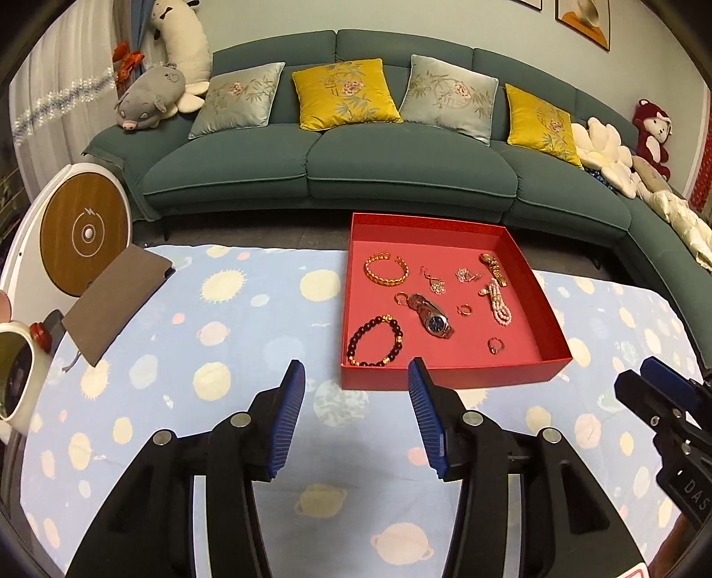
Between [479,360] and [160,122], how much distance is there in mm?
1413

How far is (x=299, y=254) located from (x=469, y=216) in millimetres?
739

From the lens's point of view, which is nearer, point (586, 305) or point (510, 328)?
point (510, 328)

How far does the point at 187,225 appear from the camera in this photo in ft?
3.768

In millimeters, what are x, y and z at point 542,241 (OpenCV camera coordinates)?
(920, -285, 1128)

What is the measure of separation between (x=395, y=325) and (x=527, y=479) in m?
0.246

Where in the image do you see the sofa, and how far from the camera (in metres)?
(401, 178), 0.771 metres

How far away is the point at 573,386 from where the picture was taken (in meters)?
0.246

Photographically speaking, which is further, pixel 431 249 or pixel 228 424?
pixel 431 249

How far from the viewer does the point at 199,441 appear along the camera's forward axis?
2.65 inches

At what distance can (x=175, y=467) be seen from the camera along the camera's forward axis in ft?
0.172

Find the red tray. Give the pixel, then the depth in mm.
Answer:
(449, 377), 230 mm

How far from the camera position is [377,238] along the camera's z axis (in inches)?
15.88

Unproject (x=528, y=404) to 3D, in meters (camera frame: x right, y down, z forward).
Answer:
(0.182, 0.113, 0.238)

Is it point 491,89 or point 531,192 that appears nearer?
point 531,192

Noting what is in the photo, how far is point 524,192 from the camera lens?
0.763 m

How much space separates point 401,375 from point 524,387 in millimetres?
152

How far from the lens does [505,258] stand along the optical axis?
0.377 metres

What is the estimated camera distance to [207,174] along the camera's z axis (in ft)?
2.546
